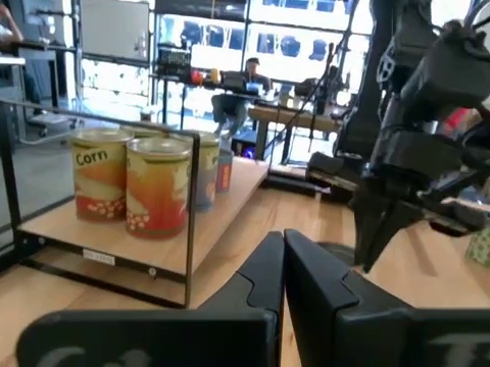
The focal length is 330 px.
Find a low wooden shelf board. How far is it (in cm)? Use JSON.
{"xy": [106, 239], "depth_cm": 35.2}
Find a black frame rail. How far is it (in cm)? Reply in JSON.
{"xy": [29, 241], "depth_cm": 35.6}
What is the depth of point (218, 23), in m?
3.58
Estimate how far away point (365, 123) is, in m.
0.63
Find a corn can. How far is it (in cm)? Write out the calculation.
Position in the image: (208, 161)
Endpoints: (206, 131), (209, 210)
Size in pixels = √((209 − 206)² + (210 − 131)²) = 79 px
Real size ≈ 10.8 cm
Distance = focal length × real size / size in pixels = 330 × 10.8 / 79 = 45.1 cm
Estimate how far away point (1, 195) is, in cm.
216.2
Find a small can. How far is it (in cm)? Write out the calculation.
Position in the image: (97, 143)
Endpoints: (102, 128), (102, 220)
Size in pixels = 220 − 128 = 92 px
Real size ≈ 10.4 cm
Distance = focal length × real size / size in pixels = 330 × 10.4 / 92 = 37.3 cm
